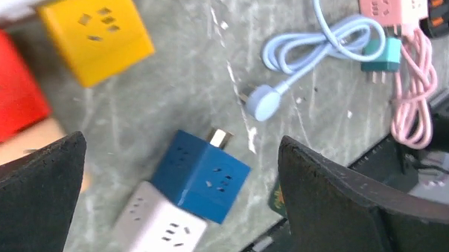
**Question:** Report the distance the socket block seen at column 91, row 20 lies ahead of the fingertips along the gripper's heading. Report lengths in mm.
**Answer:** 96 millimeters

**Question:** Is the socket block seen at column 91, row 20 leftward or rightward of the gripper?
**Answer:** Left

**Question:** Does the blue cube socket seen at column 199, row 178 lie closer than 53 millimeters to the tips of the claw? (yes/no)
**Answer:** No

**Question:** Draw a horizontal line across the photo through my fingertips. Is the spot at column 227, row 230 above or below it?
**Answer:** Below

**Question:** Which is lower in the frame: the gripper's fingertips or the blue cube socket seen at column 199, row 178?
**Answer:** The blue cube socket seen at column 199, row 178

